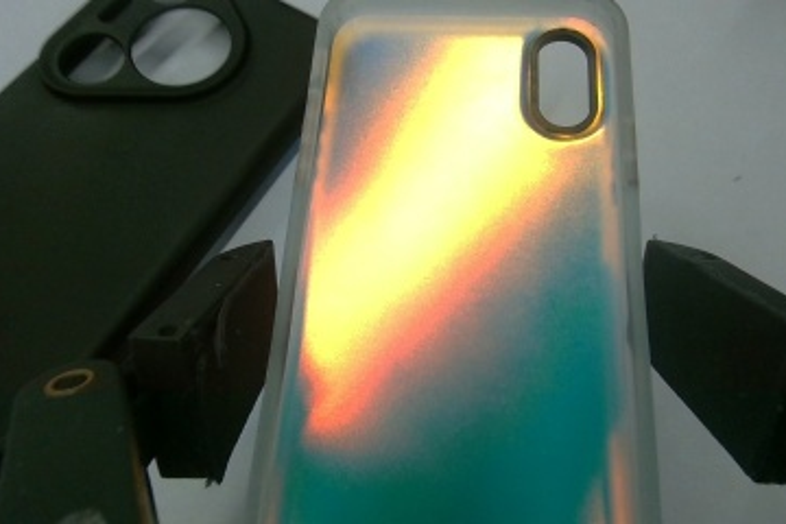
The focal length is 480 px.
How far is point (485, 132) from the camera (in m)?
0.093
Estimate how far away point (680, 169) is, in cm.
14.9
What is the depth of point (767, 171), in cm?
15.1
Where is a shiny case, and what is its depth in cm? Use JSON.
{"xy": [459, 284], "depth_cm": 8.5}
